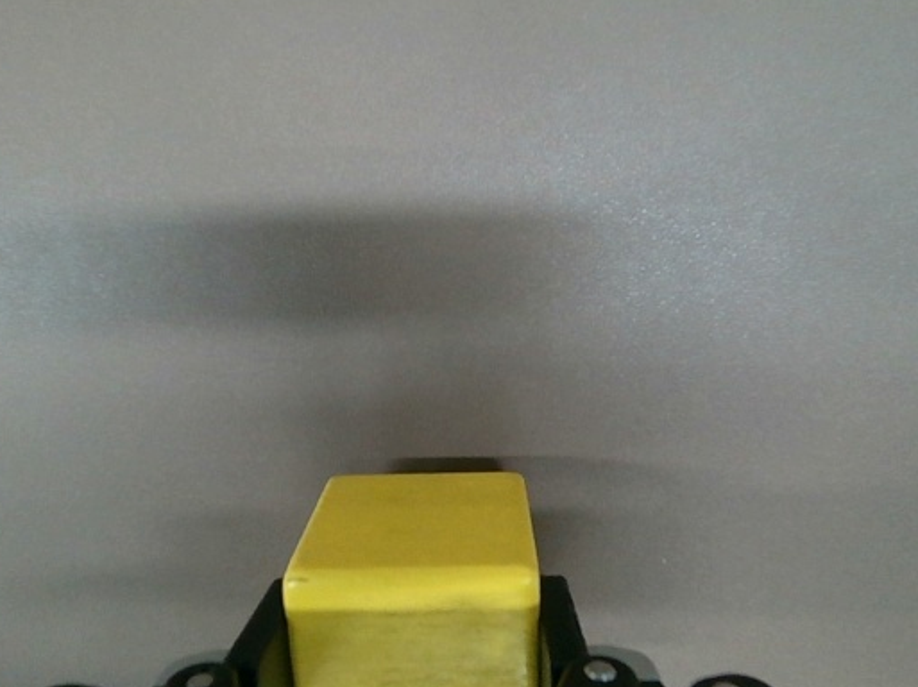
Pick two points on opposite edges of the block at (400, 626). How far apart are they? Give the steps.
True span ≈ 4.7 cm
Edges: (289, 630), (538, 623)
Span in pixels = sqrt((538 - 289)^2 + (630 - 623)^2) = 249 px
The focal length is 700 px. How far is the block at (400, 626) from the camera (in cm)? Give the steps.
Distance from the camera = focal length * true span / span in pixels = 700 * 4.7 / 249 = 13.2 cm
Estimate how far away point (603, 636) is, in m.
0.185
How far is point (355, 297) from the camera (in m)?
0.173
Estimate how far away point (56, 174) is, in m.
0.172
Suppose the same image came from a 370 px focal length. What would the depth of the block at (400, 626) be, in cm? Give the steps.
Distance from the camera = focal length * true span / span in pixels = 370 * 4.7 / 249 = 7.0 cm
